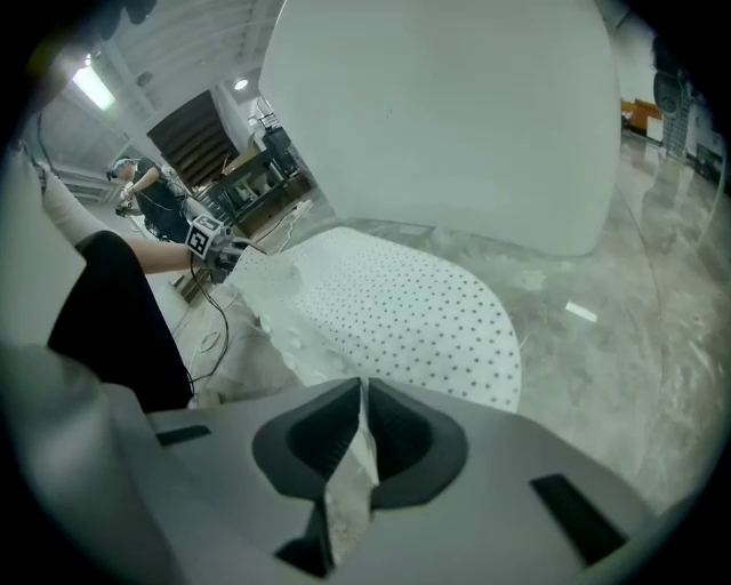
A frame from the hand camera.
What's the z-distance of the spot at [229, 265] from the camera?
approximately 35.8 cm

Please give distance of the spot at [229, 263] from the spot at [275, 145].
approximately 342.2 cm

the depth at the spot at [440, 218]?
approximately 30.8 cm

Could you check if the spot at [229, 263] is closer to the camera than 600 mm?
yes

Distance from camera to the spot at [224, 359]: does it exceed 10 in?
yes

